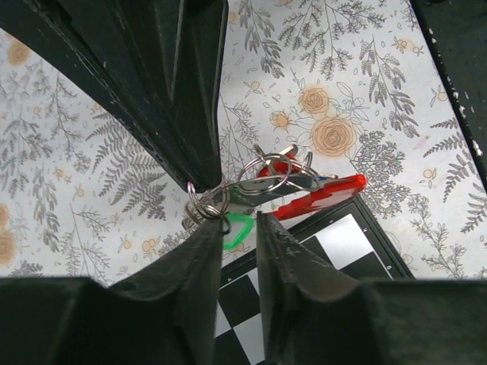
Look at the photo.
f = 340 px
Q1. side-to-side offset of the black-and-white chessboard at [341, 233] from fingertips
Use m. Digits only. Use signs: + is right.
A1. 0.087

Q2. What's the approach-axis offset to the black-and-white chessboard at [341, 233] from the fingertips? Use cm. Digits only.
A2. 7.2

